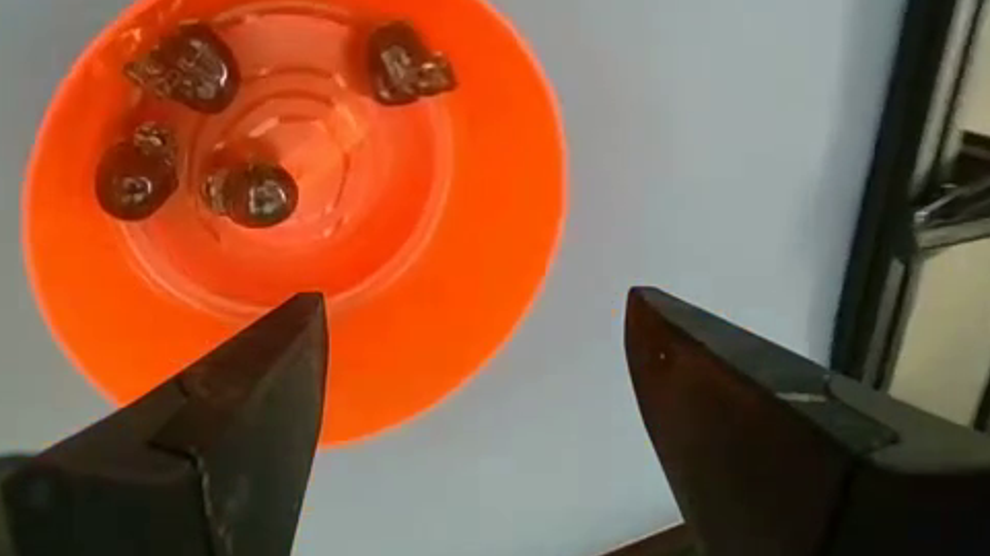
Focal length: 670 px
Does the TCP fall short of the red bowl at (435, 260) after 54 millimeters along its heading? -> yes
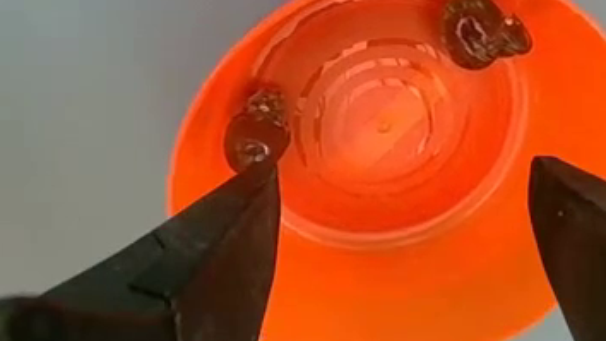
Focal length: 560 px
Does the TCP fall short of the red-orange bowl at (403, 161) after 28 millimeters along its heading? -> yes
